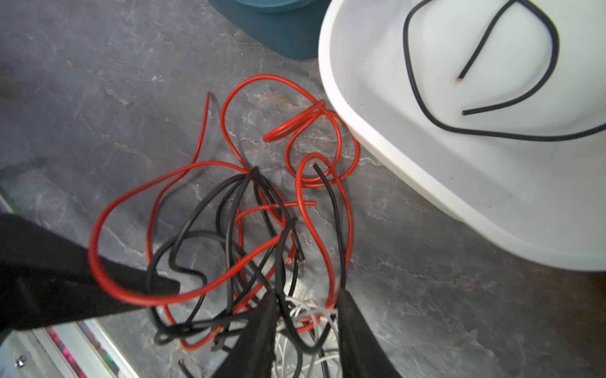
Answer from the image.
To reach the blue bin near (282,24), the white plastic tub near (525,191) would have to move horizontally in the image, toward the left.
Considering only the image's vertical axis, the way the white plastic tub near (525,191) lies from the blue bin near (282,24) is down.
